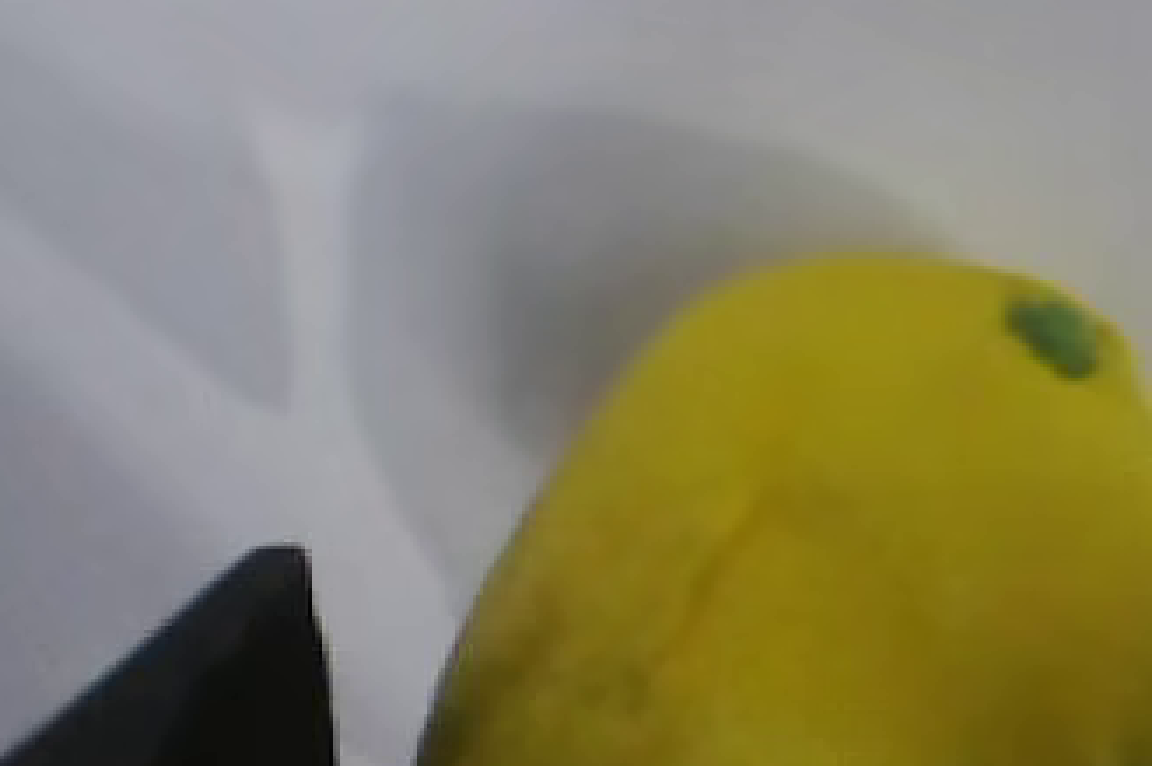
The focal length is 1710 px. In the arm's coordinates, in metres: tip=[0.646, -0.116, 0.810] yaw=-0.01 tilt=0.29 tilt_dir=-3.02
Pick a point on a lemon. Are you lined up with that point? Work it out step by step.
Lemon: pixel (824, 694)
Spot straight below the gripper: (750, 660)
Offset right in the image: about 0.009 m
Offset up in the image: about 0.015 m
Image right, in the arm's axes = (cos(yaw), sin(yaw)) = (cos(-0.01), sin(-0.01)) = (1.000, -0.010)
Image up, in the arm's axes = (-sin(yaw), cos(yaw)) = (0.010, 1.000)
Move = offset right * image right + offset up * image up = 0.009 * (1.000, -0.010) + 0.015 * (0.010, 1.000) = (0.009, 0.015) m
Target = tip + move = (0.646, -0.116) + (0.009, 0.015) = (0.655, -0.101) m
Distance to move = sqrt(0.009^2 + 0.015^2) = 0.017 m
Lined up (within 0.02 m)? 0.017 < 0.02, so yes
